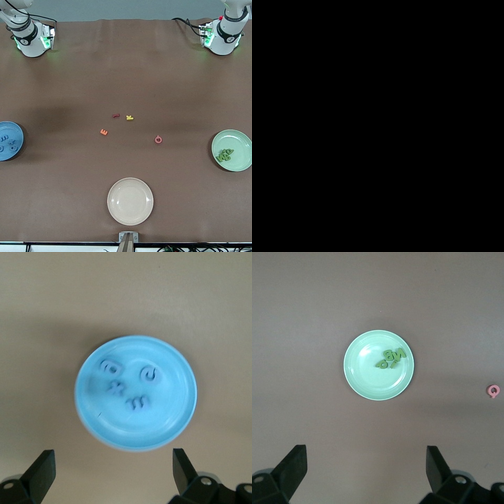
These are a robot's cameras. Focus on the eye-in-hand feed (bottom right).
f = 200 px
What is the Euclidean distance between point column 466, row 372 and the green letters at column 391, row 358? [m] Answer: 0.224 metres or so.
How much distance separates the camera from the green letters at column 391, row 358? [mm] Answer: Around 586 millimetres.
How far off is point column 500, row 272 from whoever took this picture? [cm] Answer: Roughly 55.9 centimetres.
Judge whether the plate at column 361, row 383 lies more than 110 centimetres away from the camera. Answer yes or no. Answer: no
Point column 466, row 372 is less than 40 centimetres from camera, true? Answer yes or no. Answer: no
